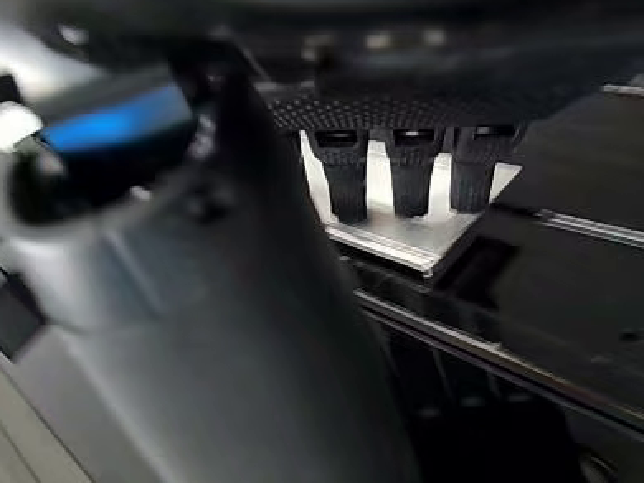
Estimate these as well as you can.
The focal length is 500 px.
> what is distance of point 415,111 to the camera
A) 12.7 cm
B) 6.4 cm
B
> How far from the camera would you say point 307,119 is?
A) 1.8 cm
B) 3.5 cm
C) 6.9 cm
C
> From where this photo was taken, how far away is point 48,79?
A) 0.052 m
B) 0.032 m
A
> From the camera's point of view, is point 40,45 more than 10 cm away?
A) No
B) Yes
A
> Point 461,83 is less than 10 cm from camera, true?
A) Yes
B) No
A
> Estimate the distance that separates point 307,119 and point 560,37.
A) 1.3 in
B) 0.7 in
A
